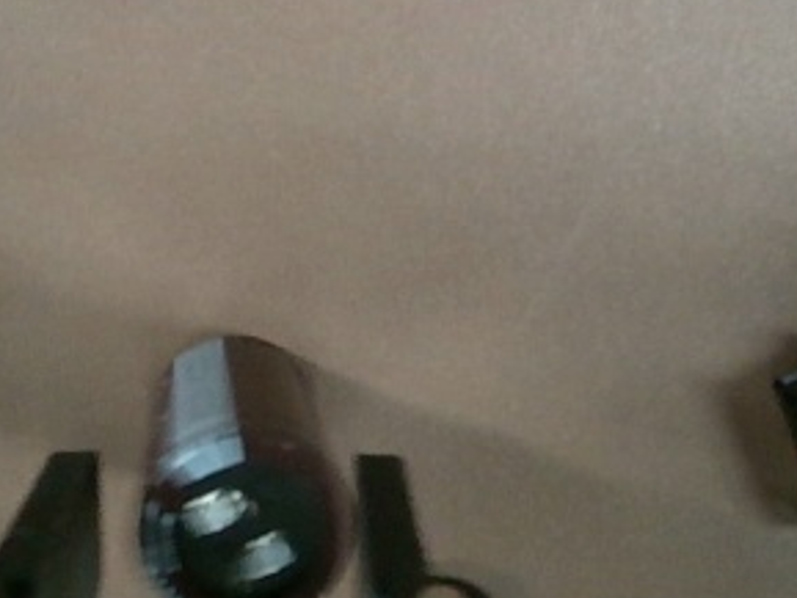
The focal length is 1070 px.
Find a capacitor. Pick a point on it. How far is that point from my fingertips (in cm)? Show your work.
Where the fingertips would meet: at (222, 553), depth ≈ 16.4 cm
Capacitor: at (246, 494), depth ≈ 13.9 cm
Forward = object depth − fingertip depth = 13.9 − 16.4 = -2.5 cm
Right of the fingertips ≈ 0.5 cm
Down from the fingertips ≈ -1.7 cm
Total distance = √(forward² + right² + down²) = √((-2.5)² + 0.5² + (-1.7)²) = 3.1 cm
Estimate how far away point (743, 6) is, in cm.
18.1
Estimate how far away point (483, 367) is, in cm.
18.9
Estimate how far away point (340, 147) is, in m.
0.181
